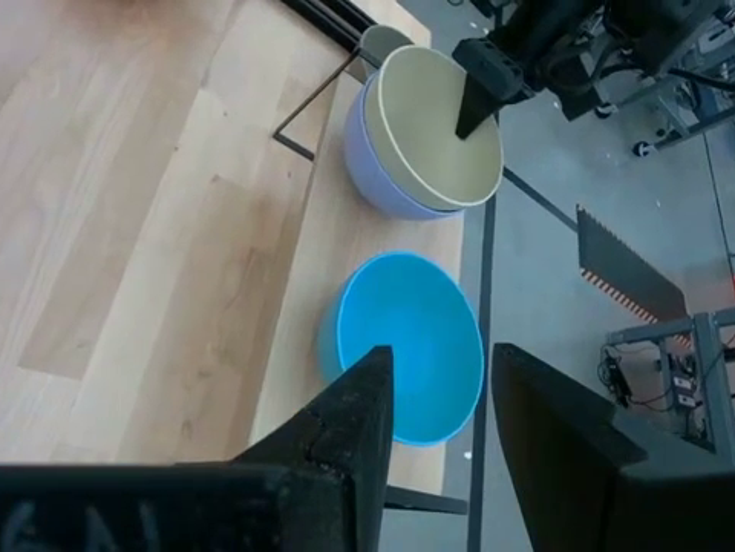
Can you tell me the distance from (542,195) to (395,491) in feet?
8.51

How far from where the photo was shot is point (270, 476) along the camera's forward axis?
0.04 meters

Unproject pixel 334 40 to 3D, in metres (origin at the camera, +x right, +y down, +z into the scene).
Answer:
(-0.049, -0.355, 0.751)

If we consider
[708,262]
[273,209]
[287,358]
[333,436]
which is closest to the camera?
[333,436]

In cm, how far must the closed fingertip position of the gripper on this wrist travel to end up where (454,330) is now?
33.0

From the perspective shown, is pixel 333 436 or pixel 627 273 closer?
pixel 333 436

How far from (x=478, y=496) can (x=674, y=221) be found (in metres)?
3.19

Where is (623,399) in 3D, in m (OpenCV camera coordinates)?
(1.401, 0.673, 2.618)

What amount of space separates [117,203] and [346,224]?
22.8 centimetres

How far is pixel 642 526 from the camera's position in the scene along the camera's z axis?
5.1 centimetres

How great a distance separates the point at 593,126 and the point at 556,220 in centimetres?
113.9

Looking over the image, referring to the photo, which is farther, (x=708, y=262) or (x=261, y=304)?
(x=708, y=262)

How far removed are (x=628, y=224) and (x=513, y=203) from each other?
1323 millimetres

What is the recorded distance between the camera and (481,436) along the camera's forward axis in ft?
6.24

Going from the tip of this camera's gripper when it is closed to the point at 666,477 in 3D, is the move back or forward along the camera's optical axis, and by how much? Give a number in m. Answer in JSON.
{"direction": "back", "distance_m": 0.058}

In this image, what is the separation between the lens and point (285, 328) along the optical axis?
401 mm

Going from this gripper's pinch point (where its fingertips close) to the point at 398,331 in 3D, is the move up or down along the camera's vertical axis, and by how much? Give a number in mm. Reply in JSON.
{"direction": "down", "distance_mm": 30}

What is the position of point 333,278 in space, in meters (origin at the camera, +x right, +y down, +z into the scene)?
(-0.030, 0.002, 0.443)

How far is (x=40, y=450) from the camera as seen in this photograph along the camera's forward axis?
40.6cm

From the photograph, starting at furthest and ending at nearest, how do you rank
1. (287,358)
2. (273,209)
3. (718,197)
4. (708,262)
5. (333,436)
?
(718,197), (708,262), (273,209), (287,358), (333,436)

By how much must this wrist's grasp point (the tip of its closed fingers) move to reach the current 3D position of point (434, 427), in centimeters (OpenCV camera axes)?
(3.7, 10.0, 28.1)

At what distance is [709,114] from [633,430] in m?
4.74

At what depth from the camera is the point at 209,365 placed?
1.657 ft

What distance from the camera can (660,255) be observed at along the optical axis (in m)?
3.51

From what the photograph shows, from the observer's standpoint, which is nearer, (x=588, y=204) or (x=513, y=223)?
(x=513, y=223)

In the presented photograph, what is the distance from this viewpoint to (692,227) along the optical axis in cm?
409.8

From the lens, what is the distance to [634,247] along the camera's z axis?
10.751 ft
